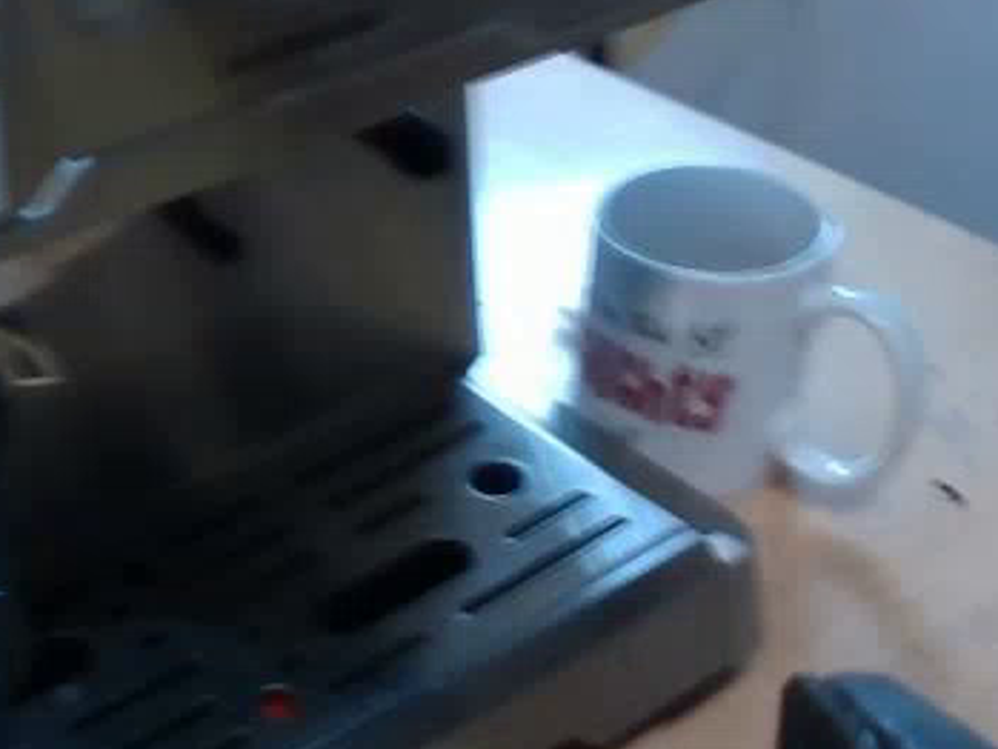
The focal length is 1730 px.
Question: Would turning the camera left swing it away from or toward the white mug?
Answer: away from

Question: Would the centre of the photo get closer to the white mug if the white mug were nudged slightly rightward?
Answer: no

